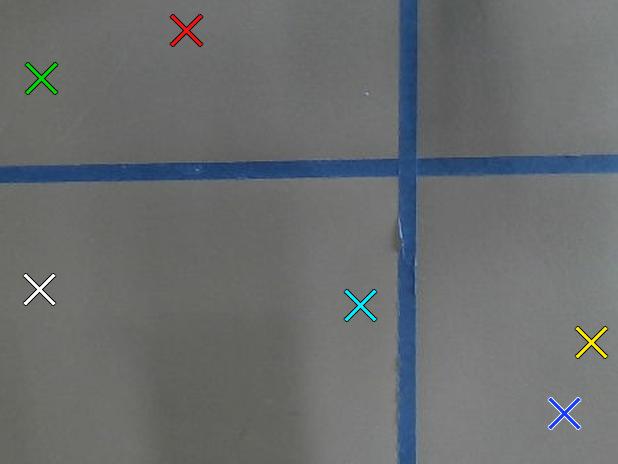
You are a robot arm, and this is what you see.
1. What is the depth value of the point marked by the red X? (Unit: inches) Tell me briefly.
About 14.2 inches from the camera.
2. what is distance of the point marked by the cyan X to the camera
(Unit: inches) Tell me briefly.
About 13.6 inches from the camera.
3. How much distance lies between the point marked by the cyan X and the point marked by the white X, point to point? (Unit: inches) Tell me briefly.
I get 7.3 inches.
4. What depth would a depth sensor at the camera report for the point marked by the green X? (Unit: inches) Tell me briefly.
Close to 14.4 inches.
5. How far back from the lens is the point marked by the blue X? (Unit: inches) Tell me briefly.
The camera is 13.2 inches from the point marked by the blue X.
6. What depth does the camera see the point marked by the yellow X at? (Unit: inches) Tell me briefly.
That's 13.2 inches.
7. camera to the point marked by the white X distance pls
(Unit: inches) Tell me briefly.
Depth: 14.2 inches.
